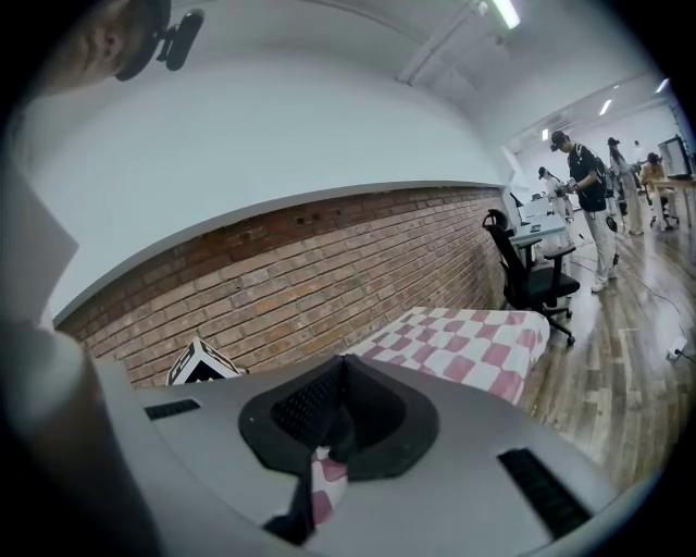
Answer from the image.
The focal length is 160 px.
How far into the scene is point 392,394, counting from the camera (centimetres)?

6.4 centimetres

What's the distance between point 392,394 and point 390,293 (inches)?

31.3 inches

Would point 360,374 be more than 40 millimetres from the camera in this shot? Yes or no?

yes

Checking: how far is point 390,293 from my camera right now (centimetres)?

83.5 centimetres

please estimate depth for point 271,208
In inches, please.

23.1 inches

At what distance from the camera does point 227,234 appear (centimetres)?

57.4 centimetres

